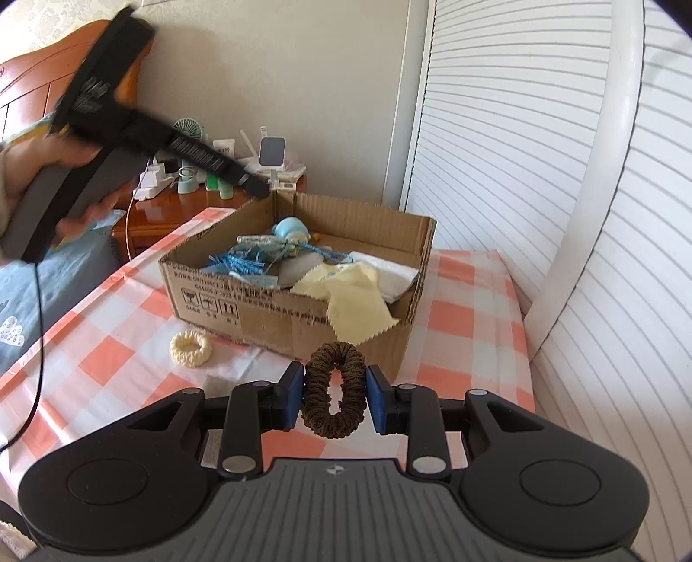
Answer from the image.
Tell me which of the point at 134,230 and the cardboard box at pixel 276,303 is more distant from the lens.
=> The point at 134,230.
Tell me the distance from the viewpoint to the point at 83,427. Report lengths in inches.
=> 8.2 inches.
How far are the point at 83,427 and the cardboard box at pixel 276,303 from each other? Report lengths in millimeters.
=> 222 millimeters.
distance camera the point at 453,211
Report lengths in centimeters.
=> 69.2 centimeters.
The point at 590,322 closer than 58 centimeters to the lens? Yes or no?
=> Yes.
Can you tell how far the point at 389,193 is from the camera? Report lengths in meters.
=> 1.053 meters.
